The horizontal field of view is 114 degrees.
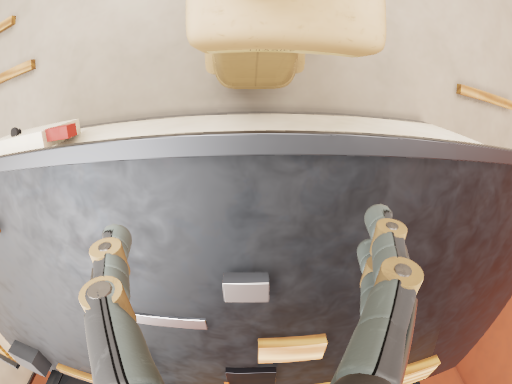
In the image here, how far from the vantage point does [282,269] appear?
1.432 feet

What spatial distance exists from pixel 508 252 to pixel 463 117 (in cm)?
103.9

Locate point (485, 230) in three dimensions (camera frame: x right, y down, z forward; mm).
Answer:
(537, 90, 426)

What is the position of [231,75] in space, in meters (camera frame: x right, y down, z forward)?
(-0.075, -0.357, 0.729)

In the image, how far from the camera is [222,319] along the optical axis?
495mm

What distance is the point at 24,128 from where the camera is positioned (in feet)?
3.604

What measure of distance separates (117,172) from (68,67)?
1.182 m

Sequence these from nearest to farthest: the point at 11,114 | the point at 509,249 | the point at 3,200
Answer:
1. the point at 3,200
2. the point at 509,249
3. the point at 11,114

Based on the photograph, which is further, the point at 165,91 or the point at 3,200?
the point at 165,91

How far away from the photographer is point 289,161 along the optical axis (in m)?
0.355

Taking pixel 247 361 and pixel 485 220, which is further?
pixel 247 361

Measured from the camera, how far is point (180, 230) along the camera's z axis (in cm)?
39.9

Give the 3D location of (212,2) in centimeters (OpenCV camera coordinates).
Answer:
(-5.4, -23.6, 25.6)

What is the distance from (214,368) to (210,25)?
0.778m

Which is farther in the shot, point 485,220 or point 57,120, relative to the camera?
point 57,120

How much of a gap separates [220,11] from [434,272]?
0.640m

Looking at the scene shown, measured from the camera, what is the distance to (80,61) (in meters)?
0.984

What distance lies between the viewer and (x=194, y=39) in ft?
0.942

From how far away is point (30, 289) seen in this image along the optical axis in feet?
1.589

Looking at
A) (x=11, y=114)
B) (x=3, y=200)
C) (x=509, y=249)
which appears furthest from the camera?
(x=11, y=114)

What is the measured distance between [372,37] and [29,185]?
63.1 centimetres

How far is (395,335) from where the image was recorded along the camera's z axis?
4.8 centimetres

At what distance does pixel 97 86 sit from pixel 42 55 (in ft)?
1.547
